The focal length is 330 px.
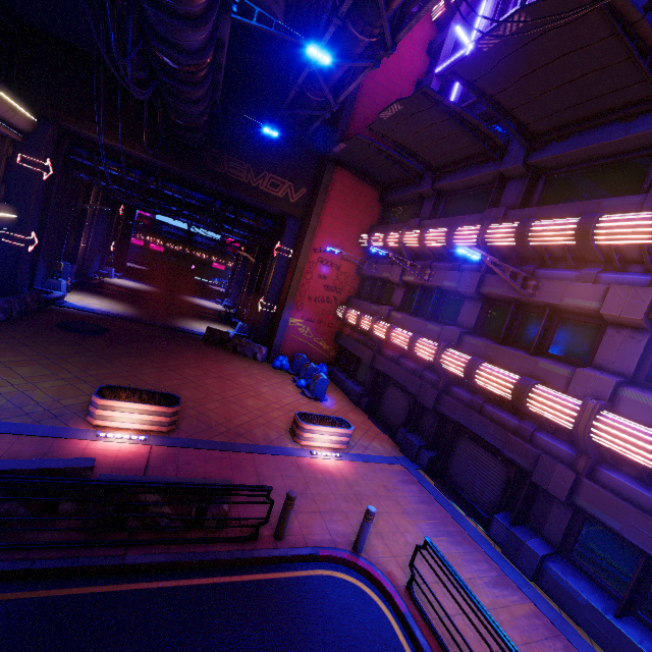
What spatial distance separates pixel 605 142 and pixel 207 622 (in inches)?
573

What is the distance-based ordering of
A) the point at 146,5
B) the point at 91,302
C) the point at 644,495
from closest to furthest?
the point at 644,495
the point at 146,5
the point at 91,302

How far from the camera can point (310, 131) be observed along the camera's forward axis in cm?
1942

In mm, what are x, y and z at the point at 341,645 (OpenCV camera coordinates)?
(268, 5419, 5531)

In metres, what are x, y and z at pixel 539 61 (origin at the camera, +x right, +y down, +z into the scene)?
(5.50, -6.82, 8.41)

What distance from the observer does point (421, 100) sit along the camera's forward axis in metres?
11.3

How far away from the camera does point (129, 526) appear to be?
611 centimetres

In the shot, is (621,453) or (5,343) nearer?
(621,453)

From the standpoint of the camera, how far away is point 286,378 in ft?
60.1

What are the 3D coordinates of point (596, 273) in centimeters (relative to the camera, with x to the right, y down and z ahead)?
(734, -142, 885)

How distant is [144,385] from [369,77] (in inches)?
790

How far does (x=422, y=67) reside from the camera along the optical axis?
19750 mm

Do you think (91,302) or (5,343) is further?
(91,302)

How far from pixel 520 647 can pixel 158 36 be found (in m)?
16.6

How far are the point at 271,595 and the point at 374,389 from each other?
466 inches

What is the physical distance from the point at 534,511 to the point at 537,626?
2.71m

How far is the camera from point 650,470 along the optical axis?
6891 mm

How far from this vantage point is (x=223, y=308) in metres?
35.9

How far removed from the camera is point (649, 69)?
7.66 meters

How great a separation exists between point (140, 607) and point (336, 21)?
1591 cm

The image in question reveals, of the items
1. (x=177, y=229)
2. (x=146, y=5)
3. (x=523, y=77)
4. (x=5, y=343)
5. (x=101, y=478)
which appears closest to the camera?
(x=101, y=478)

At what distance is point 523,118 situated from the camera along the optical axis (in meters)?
10.6

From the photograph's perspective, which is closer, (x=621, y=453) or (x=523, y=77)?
(x=621, y=453)
